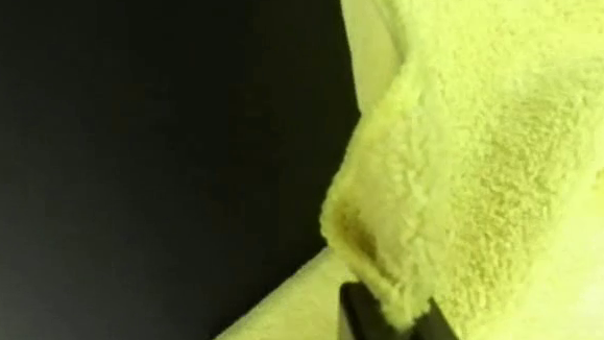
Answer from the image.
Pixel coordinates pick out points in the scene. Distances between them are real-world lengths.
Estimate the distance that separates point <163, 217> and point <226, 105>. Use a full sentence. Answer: The segment joining point <163, 217> and point <226, 105> has a length of 4.7 cm.
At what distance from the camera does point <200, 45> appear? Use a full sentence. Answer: Seen from the camera, point <200, 45> lies at a depth of 27.3 cm.
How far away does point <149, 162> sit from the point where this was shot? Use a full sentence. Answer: Point <149, 162> has a depth from the camera of 27.5 cm.
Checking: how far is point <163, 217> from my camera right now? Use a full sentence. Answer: From the lens, point <163, 217> is about 27.7 cm away.
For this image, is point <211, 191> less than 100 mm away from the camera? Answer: no
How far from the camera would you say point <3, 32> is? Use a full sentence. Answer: Point <3, 32> has a depth from the camera of 26.6 cm.
